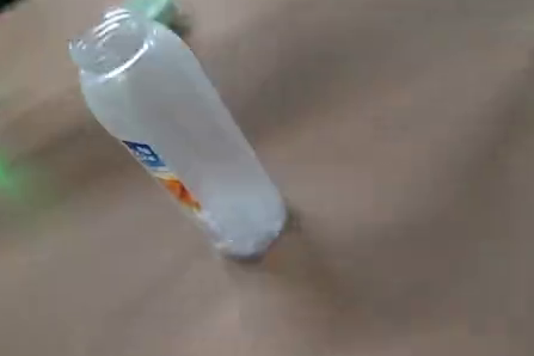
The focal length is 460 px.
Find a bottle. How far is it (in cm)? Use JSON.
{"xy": [147, 90], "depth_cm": 32.7}
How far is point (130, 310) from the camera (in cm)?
48.8
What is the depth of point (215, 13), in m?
0.78
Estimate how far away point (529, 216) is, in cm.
36.5
